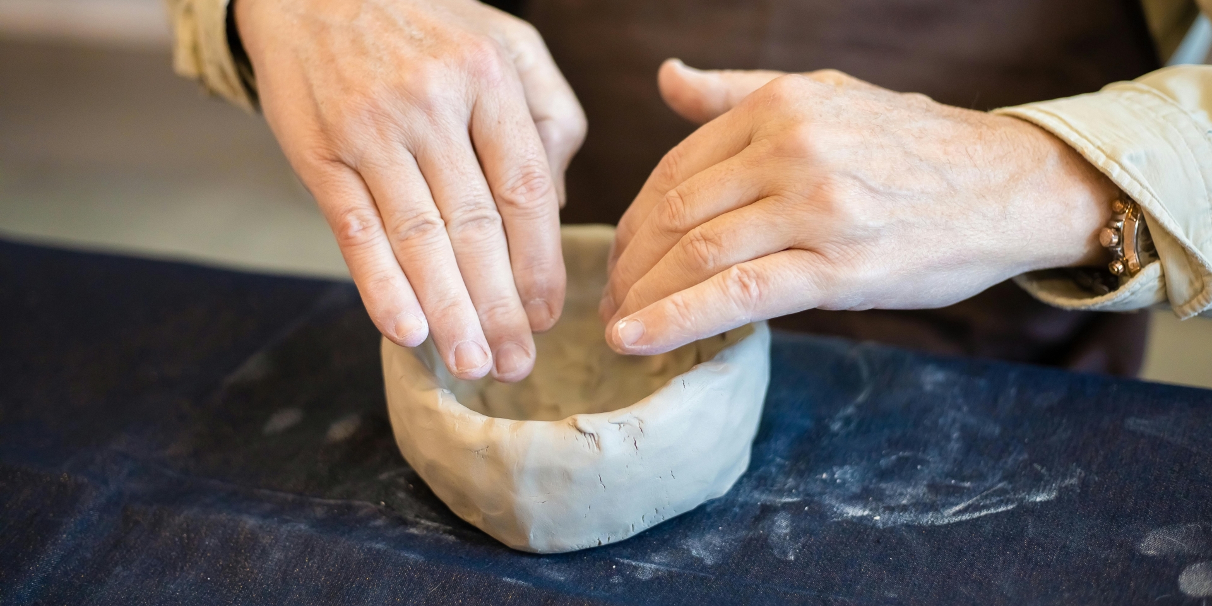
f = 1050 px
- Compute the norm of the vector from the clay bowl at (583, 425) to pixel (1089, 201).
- Straight-line distance, the clay bowl at (583, 425) to pixel (1089, 201): 18.9 cm.
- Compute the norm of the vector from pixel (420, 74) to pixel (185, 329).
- Straight-line distance, pixel (420, 74) to pixel (185, 329): 20.1 cm.
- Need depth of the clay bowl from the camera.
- The range from the camera to the clay bowl is 33.2 cm.
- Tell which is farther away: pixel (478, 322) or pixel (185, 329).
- Of pixel (478, 322) and pixel (185, 329), the more remote from the camera is pixel (185, 329).
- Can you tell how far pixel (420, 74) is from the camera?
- From the lens, pixel (420, 74) is about 36.1 cm away.
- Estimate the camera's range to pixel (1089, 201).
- From where the picture was taken, pixel (1089, 201) is about 35.9 cm away.
